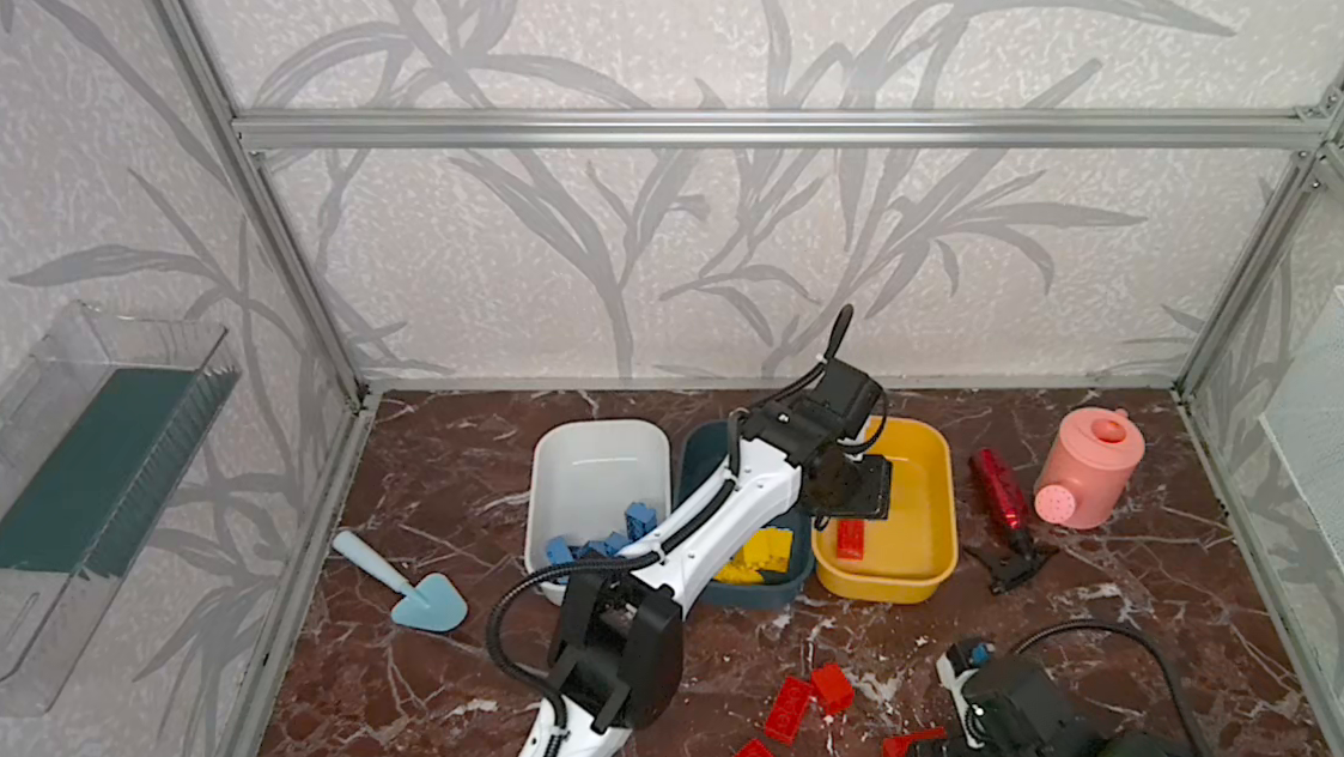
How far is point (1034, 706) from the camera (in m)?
0.652
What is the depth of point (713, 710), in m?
0.931
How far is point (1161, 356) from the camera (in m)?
1.244
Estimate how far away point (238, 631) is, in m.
1.010
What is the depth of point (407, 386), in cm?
125.0
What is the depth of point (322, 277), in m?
1.118
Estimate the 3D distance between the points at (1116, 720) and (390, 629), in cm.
79.2
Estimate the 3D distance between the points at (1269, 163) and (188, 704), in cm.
133.1
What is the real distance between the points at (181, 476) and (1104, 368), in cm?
113.5
